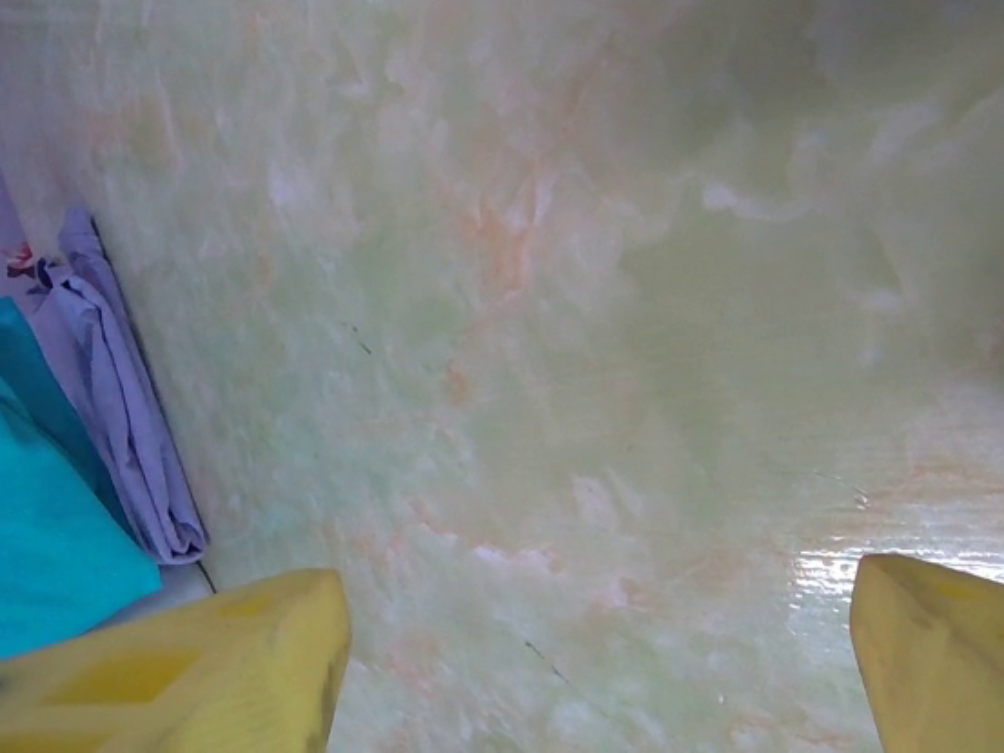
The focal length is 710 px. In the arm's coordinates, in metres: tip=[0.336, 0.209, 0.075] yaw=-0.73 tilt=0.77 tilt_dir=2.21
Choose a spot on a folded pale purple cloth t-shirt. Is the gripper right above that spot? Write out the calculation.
Folded pale purple cloth t-shirt: at (118, 391)
Spot straight below the gripper: (815, 437)
Gap right in the image ≈ -0.419 m
Gap up in the image ≈ -0.092 m (measured parallel to the ground, though from here the point appears above the landing spot)
Image right, in the arm's axes = (cos(yaw), sin(yaw)) = (cos(-0.73), sin(-0.73)) = (0.745, -0.667)
Image up, in the arm's axes = (-sin(yaw), cos(yaw)) = (0.667, 0.745)
Move = gap right * image right + gap up * image up = -0.419 * (0.745, -0.667) + (-0.092) * (0.667, 0.745) = (-0.374, 0.211) m
Target = tip + move = (0.336, 0.209) + (-0.374, 0.211) = (-0.038, 0.420) m
Length of the move = sqrt((-0.374)^2 + 0.211^2) = 0.429 m
Lined up (within 0.02 m)? 0.429 >= 0.02, so no
